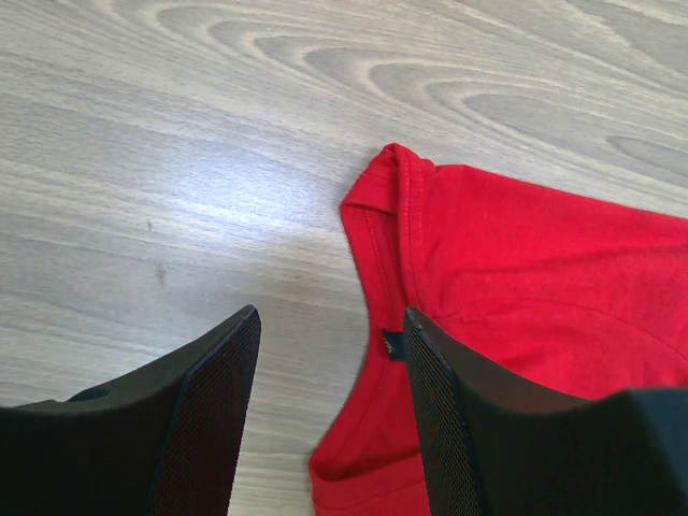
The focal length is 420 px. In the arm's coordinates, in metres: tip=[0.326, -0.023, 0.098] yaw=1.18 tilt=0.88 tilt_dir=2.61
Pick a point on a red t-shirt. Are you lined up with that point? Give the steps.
Red t-shirt: pixel (562, 285)
Spot straight below the gripper: (310, 296)
Offset right in the picture: about 0.147 m
Offset up in the picture: about 0.004 m
Picture right, in the arm's axes = (cos(yaw), sin(yaw)) = (cos(1.18), sin(1.18)) = (0.381, 0.925)
Picture up, in the arm's axes = (-sin(yaw), cos(yaw)) = (-0.925, 0.381)
Move = offset right * picture right + offset up * picture up = 0.147 * (0.381, 0.925) + 0.004 * (-0.925, 0.381) = (0.052, 0.137) m
Goal = tip + move = (0.326, -0.023) + (0.052, 0.137) = (0.378, 0.114) m
Distance to move = sqrt(0.052^2 + 0.137^2) = 0.147 m
Lined up (within 0.02 m)? 0.147 >= 0.02, so no
